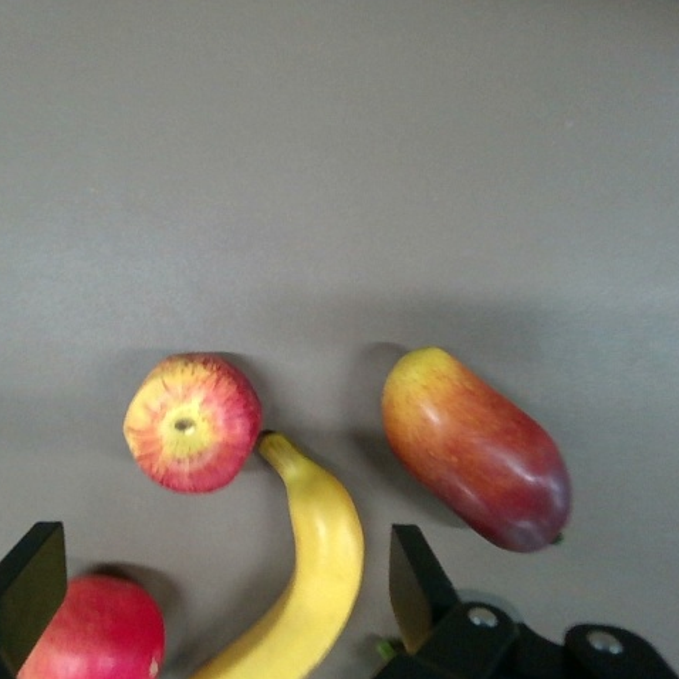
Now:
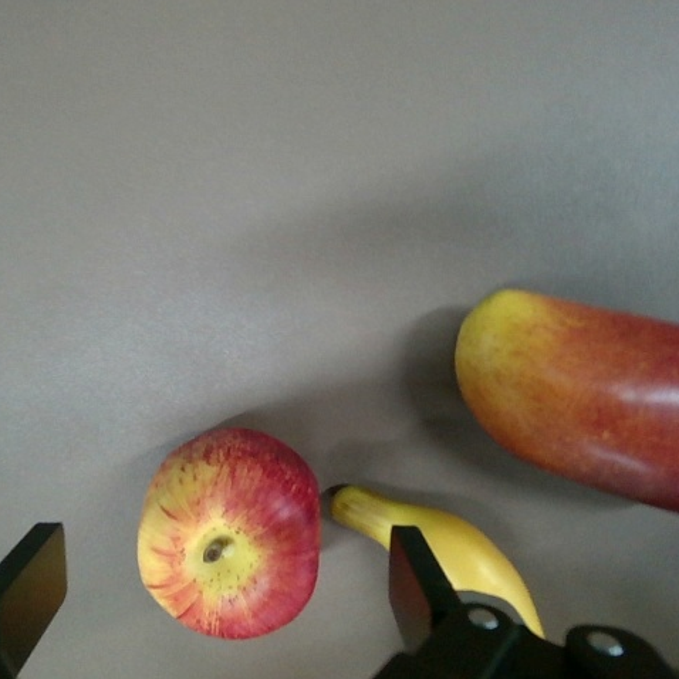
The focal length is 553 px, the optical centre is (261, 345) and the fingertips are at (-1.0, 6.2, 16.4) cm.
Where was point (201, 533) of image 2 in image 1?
[180, 409]
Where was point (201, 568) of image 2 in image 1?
[169, 432]
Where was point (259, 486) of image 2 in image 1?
[231, 396]
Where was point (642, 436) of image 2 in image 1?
[474, 468]
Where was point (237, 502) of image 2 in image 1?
[213, 399]
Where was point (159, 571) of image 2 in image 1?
[142, 421]
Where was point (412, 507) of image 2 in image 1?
[315, 465]
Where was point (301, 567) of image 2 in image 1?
[234, 458]
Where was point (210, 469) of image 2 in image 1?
[204, 372]
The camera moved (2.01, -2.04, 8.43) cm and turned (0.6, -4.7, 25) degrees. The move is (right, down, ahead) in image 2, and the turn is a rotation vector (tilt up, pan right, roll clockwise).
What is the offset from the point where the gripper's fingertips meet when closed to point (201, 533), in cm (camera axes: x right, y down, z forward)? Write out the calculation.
Same point in image 1: (180, 409)
Lens distortion: small
With the camera's turn undone = (180, 409) rotated by (-0.6, 4.7, -25) degrees = (260, 433)
Shift in y = 433 - 533 = -100 px
Pixels from centre = 433 - 345 = 88 px
Depth = (focal length · move down - pixels from centre · move ahead) / shift = (553 · (-2.04) - 88 · 8.43) / (-100) = (-1128.12 - 741.84) / (-100) = -1869.96 / (-100) = 18.7 cm
Right of the camera = (x - centre x) · depth / focal length = (201 - 261) · 18.7 / 553 = -2.0 cm
Down from the camera = (y - centre y) · depth / focal length = (533 - 345) · 18.7 / 553 = 6.4 cm
From the fingertips = (right, down, depth) - fingertips = (-2.0, 6.4, 18.7) - (-1.0, 6.2, 16.4) = (-1.0, 0.2, 2.3) cm
Would the fingertips close on that exact spot? no
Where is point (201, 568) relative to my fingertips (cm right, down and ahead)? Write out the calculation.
Same point in image 1: (169, 432)
Lens distortion: small
With the camera's turn undone = (169, 432) rotated by (-0.6, 4.7, -25) degrees = (260, 458)
Shift in y = 458 - 568 = -110 px
Pixels from centre = 458 - 345 = 113 px
Depth = (focal length · move down - pixels from centre · move ahead) / shift = (553 · (-2.04) - 113 · 8.43) / (-110) = (-1128.12 - 952.59) / (-110) = -2080.71 / (-110) = 18.9 cm
Right of the camera = (x - centre x) · depth / focal length = (201 - 261) · 18.9 / 553 = -2.1 cm
Down from the camera = (y - centre y) · depth / focal length = (568 - 345) · 18.9 / 553 = 7.6 cm
From the fingertips = (right, down, depth) - fingertips = (-2.1, 7.6, 18.9) - (-1.0, 6.2, 16.4) = (-1.1, 1.4, 2.5) cm
Would the fingertips close on that exact spot? no
